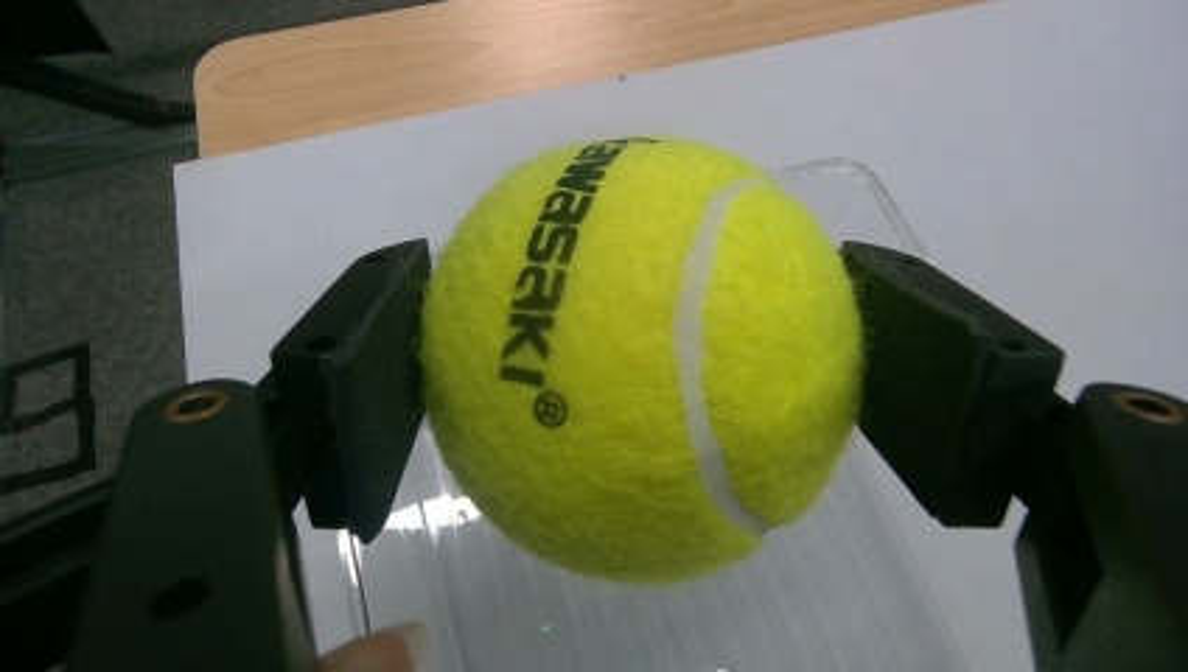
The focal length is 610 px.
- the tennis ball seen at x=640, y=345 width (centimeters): 6.5
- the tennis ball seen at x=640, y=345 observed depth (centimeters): 7.7
